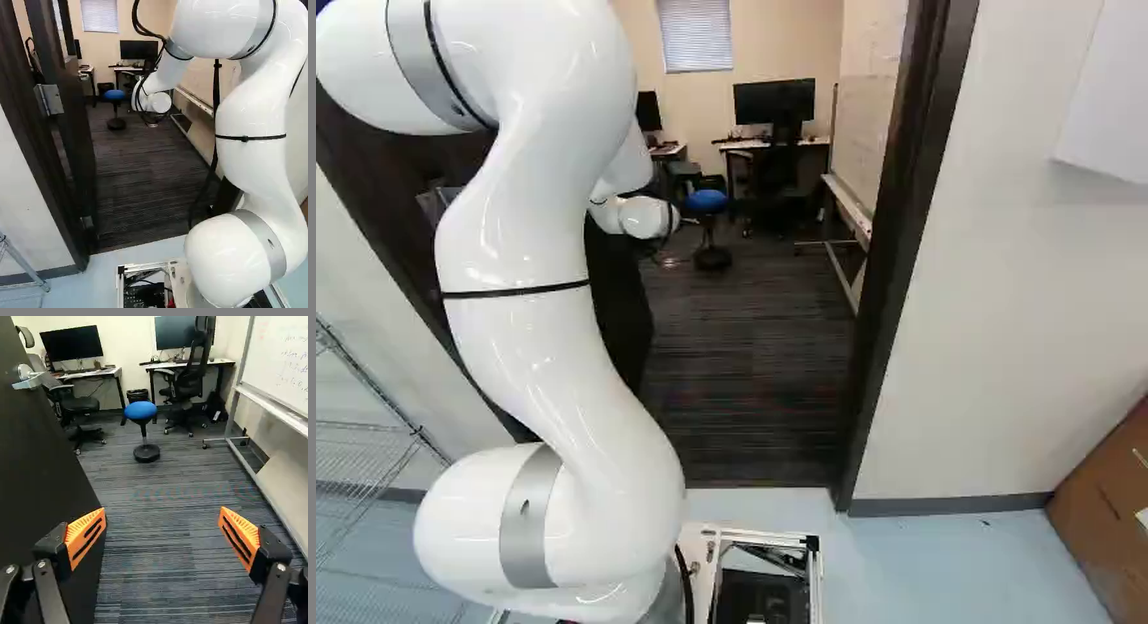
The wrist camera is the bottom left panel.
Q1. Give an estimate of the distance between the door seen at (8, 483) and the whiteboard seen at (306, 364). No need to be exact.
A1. Taking depth into account, the door seen at (8, 483) and the whiteboard seen at (306, 364) are 136 centimeters apart.

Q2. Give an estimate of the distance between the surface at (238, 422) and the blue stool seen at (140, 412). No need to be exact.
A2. Taking depth into account, the surface at (238, 422) and the blue stool seen at (140, 412) are 147 centimeters apart.

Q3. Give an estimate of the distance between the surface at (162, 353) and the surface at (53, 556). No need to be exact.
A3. Taking depth into account, the surface at (162, 353) and the surface at (53, 556) are 298 centimeters apart.

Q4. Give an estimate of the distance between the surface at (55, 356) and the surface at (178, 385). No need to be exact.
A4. Taking depth into account, the surface at (55, 356) and the surface at (178, 385) are 195 centimeters apart.

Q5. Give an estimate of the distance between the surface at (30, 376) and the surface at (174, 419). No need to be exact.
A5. Taking depth into account, the surface at (30, 376) and the surface at (174, 419) are 226 centimeters apart.

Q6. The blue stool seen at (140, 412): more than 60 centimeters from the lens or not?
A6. yep

